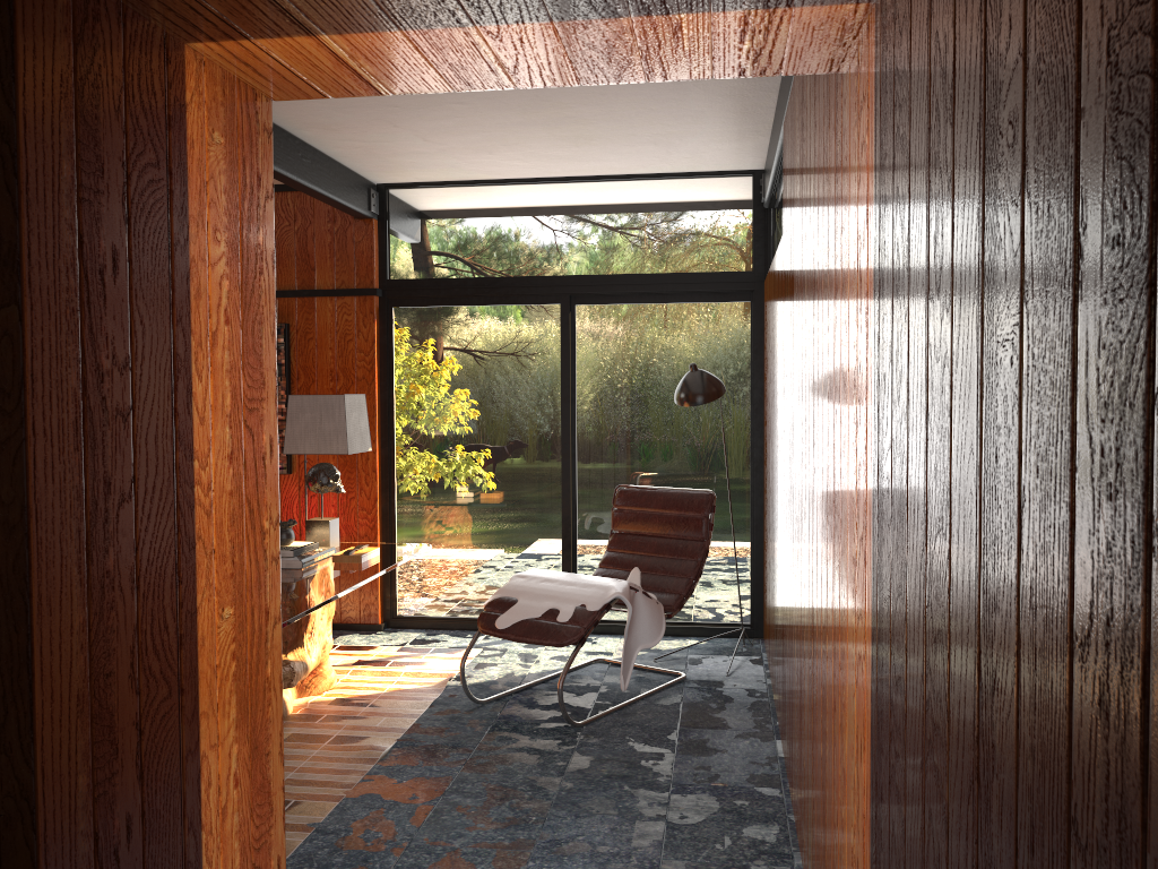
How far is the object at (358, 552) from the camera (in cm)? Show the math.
Opposite edges: (333, 561), (379, 549)
Real span ≈ 21.3 cm
Span in the image = √((379 - 333)² + (561 - 549)²) = 48 px
Focal length ≈ 1000 px
Distance = focal length × real span / span in the image = 1000 × 21.3 / 48 = 443.8 cm
